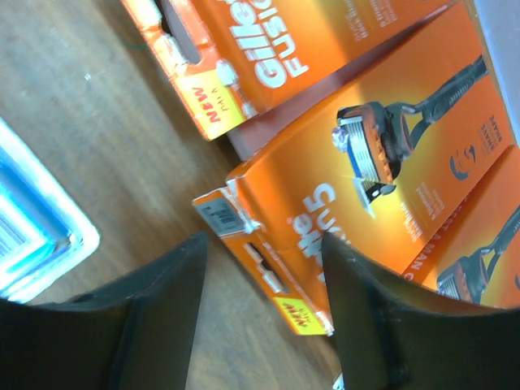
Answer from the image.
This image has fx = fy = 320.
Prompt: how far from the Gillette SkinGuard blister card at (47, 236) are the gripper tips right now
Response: 9.1 cm.

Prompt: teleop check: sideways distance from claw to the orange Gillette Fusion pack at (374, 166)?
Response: 5.5 cm right.

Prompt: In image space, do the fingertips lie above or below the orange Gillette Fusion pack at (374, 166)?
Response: Below.

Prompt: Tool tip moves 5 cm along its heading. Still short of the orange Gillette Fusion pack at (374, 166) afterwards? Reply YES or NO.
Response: NO.

